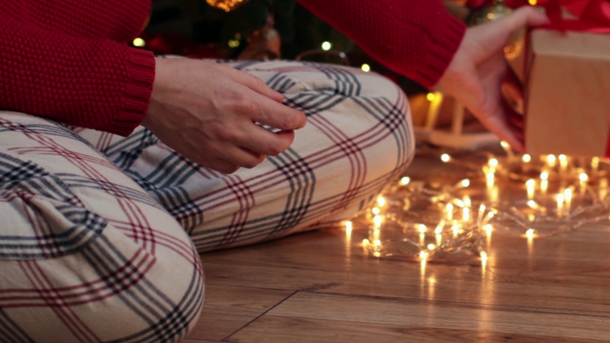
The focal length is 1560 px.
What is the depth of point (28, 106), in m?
1.343
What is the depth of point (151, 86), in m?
1.347
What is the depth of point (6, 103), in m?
1.339
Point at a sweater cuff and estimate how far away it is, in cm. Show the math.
Pixel: (135, 91)
Edges: (123, 135), (146, 51)
Size in pixels = √((146 − 123)² + (135 − 51)²) = 87 px
Real size ≈ 7.5 cm
Distance = focal length × real size / size in pixels = 1560 × 7.5 / 87 = 134.5 cm
